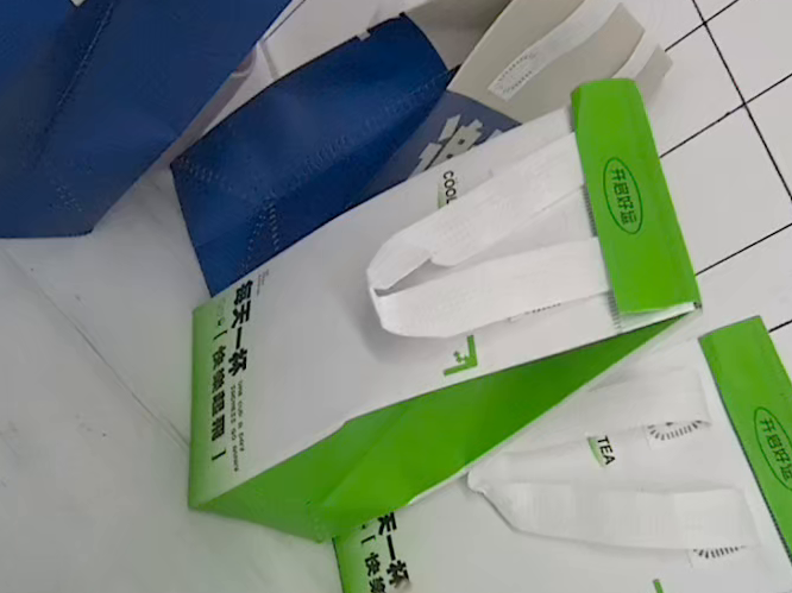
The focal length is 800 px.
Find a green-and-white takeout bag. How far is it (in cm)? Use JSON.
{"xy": [465, 300], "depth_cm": 32.8}
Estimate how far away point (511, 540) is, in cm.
42.0
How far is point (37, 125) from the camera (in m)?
0.351
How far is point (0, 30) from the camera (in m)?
0.300
